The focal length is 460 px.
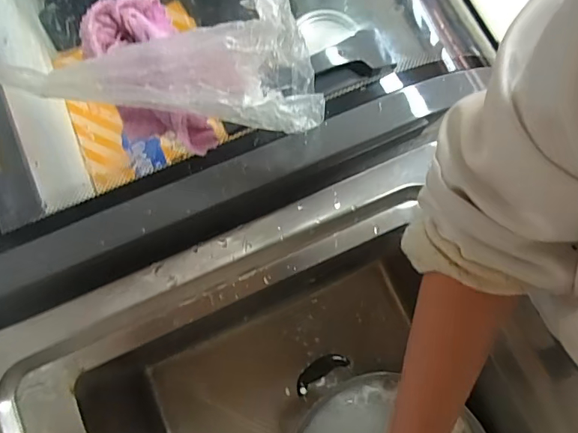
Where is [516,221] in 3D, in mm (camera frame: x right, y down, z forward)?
(128, 3, 254)

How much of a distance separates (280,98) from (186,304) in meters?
0.233

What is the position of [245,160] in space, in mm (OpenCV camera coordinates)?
(-44, -57, 465)

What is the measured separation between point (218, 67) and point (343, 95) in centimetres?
14.6

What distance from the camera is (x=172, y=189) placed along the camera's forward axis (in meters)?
0.452

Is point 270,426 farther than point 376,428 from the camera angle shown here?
Yes

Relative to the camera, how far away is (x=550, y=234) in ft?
0.802

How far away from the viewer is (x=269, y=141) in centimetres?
47.1

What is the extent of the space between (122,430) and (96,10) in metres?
0.481

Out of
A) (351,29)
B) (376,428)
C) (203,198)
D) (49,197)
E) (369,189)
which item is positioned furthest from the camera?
(351,29)

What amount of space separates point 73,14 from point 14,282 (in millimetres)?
745

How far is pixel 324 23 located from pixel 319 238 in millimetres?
506

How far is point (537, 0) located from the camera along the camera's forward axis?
0.852ft

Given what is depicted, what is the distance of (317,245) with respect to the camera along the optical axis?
1.618 ft

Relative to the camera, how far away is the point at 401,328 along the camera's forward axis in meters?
0.682

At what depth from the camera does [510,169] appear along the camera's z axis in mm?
241

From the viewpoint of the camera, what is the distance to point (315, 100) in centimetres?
43.0

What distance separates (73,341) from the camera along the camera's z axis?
1.529 ft

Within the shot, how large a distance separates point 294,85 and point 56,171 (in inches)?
15.82

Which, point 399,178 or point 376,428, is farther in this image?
point 376,428

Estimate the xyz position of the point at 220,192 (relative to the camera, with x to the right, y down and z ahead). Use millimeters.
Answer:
(-67, -23, 452)

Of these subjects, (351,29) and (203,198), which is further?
(351,29)

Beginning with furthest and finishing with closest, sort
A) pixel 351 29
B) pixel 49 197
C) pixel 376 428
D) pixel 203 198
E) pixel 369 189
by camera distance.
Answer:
pixel 351 29, pixel 49 197, pixel 376 428, pixel 369 189, pixel 203 198
